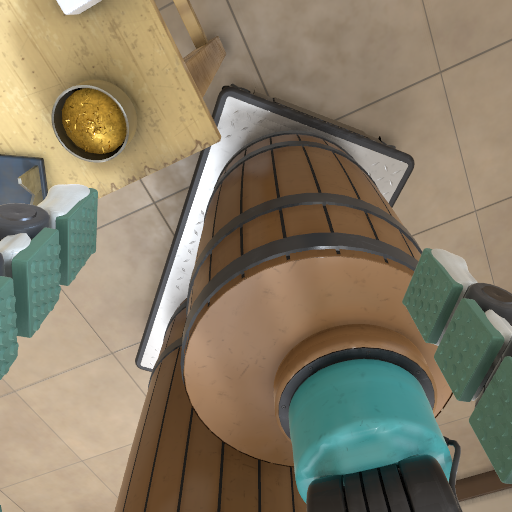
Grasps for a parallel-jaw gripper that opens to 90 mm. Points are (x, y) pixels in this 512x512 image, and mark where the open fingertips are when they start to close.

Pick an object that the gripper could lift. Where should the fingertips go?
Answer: [[65, 74], [131, 158]]

